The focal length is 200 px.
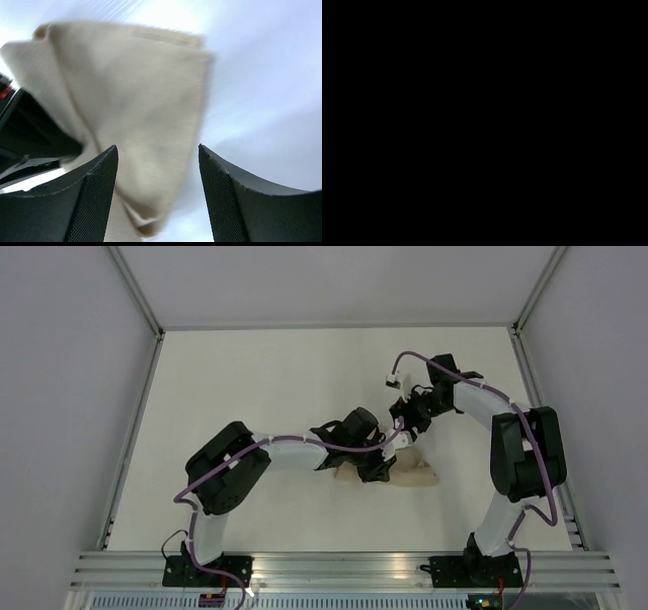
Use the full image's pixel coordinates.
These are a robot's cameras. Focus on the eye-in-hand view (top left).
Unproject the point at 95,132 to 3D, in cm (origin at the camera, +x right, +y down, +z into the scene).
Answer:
(-7.1, 1.2, 21.5)

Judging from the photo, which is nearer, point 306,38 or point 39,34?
point 306,38

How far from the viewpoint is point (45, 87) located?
213 mm

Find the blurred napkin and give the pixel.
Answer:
(141, 90)

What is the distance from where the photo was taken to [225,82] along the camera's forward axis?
0.533 feet

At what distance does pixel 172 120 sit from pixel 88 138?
9.6 centimetres

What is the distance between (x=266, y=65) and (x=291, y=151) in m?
0.071

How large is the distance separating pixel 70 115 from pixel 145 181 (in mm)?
108

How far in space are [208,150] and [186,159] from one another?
54 millimetres

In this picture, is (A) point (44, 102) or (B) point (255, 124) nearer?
(B) point (255, 124)

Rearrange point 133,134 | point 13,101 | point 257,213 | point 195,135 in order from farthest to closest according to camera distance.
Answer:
point 133,134, point 195,135, point 13,101, point 257,213

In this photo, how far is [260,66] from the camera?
0.497 feet

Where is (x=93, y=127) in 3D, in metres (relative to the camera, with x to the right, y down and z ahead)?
(-0.073, 0.006, 0.215)

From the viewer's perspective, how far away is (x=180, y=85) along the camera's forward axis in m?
0.175

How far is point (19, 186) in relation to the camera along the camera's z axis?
280mm

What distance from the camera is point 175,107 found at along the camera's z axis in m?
0.181

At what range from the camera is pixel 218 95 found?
0.546 feet

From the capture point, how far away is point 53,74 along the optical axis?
0.691ft
